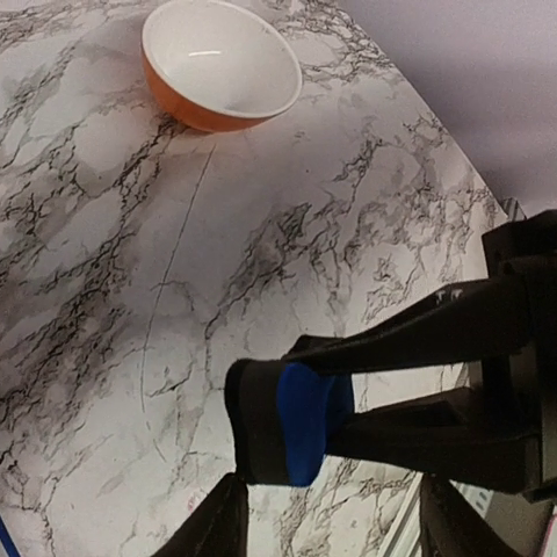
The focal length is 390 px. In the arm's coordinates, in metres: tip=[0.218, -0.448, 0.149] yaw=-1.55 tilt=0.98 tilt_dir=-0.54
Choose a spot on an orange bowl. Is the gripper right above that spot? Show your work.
Orange bowl: at (223, 72)
Where the gripper would land: (333, 490)
Error right in the image: about -0.013 m
Error up in the image: about 0.262 m
Image right, in the arm's axes = (cos(yaw), sin(yaw)) = (cos(-1.55), sin(-1.55)) = (0.021, -1.000)
Image up, in the arm's axes = (-sin(yaw), cos(yaw)) = (1.000, 0.021)
Move = error right * image right + error up * image up = -0.013 * (0.021, -1.000) + 0.262 * (1.000, 0.021) = (0.262, 0.019) m
Goal = tip + move = (0.218, -0.448) + (0.262, 0.019) = (0.480, -0.429) m
Length of the move = sqrt(0.262^2 + 0.019^2) = 0.263 m
Lined up (within 0.02 m)? 0.263 >= 0.02, so no
